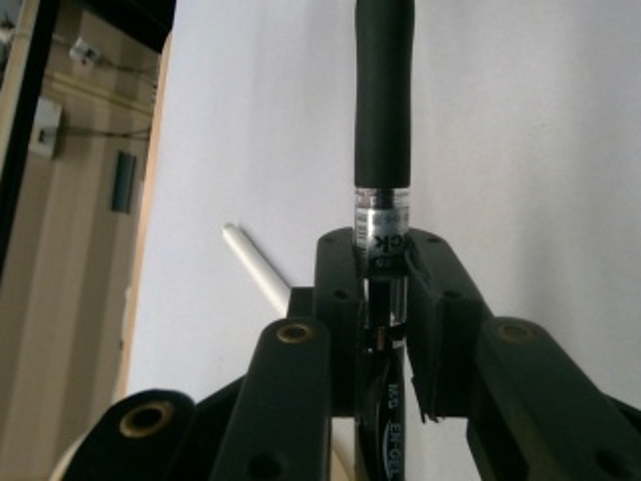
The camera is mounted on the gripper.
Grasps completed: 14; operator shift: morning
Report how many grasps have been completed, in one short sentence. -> 14 grasps have been completed.
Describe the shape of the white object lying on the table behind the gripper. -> Long, thin and rod-like
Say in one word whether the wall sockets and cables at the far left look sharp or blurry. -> Blurry
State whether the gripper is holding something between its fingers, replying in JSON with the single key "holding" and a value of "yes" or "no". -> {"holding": "yes"}
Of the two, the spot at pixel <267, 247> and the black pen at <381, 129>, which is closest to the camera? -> the black pen at <381, 129>
